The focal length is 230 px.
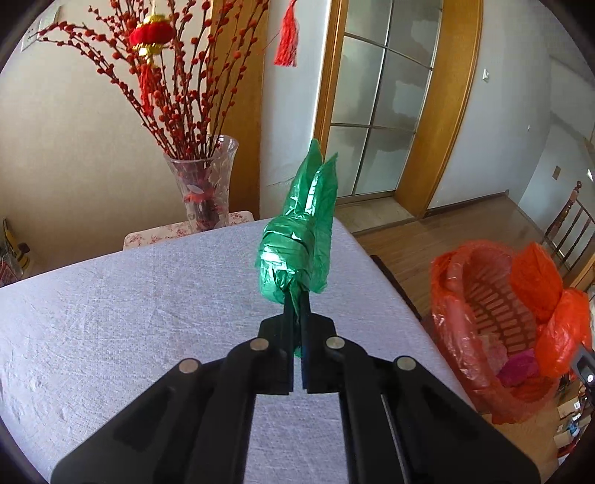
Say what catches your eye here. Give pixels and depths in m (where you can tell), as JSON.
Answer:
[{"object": "glass vase", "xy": [202, 185]}, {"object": "wooden chair", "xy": [569, 223]}, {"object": "white tablecloth", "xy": [130, 298], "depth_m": 0.174}, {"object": "knotted green plastic bag", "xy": [298, 238], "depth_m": 0.120}, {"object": "basket", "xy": [495, 320]}]

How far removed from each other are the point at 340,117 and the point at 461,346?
1.185 meters

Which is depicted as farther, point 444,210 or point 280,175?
point 444,210

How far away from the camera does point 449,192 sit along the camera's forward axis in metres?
1.487

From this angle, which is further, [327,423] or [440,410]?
[327,423]

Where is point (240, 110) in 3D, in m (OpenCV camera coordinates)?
(-0.164, -0.393, 0.580)

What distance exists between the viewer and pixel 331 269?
0.228 meters

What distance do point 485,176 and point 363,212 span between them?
155.2 centimetres

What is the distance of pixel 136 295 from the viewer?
0.178 m

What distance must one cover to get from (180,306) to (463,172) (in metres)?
1.982

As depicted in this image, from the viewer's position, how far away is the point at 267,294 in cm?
12.2

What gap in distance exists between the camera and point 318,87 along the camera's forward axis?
63.1cm

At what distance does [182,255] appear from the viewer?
222 millimetres

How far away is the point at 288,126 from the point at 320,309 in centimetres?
68.3

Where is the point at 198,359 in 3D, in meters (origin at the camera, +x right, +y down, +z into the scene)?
(-0.075, 0.089, 0.149)

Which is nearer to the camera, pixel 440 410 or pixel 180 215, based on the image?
pixel 440 410

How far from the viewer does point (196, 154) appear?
0.324m

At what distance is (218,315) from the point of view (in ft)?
0.589
